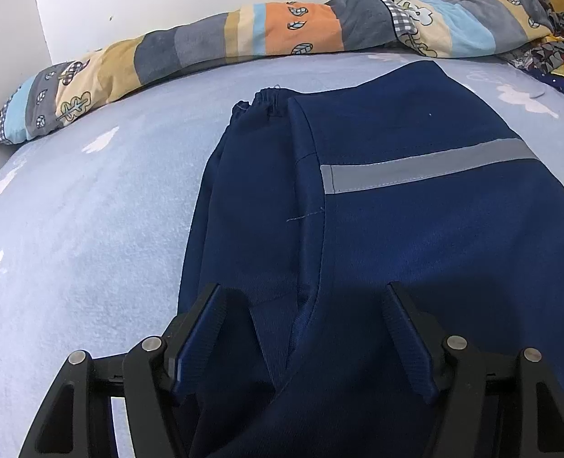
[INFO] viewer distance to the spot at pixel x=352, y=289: 0.118 metres
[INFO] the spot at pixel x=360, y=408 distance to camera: 0.089 metres
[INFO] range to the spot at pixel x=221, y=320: 0.108 metres
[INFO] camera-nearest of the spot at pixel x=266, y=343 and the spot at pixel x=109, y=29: The spot at pixel x=266, y=343
